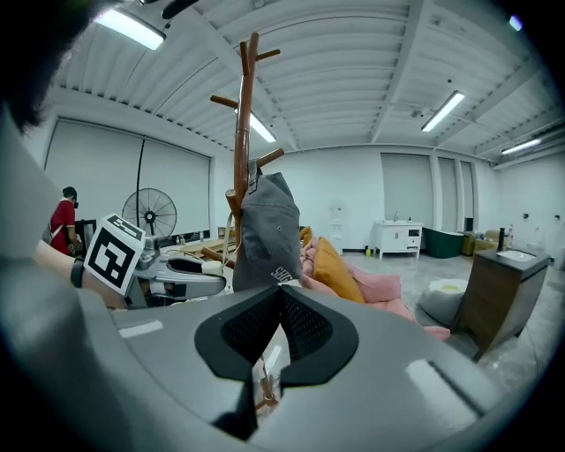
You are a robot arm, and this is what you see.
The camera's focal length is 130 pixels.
point [394, 131] / point [288, 173] distance (feet)	9.1
point [286, 320] / point [265, 169] distance (feet)	13.0
nearer to lens (point [265, 169] / point [259, 106])	point [259, 106]
farther from viewpoint point [288, 151] vs point [286, 320]	point [288, 151]
Euclidean point [259, 106]–point [193, 132] (feet)	6.0
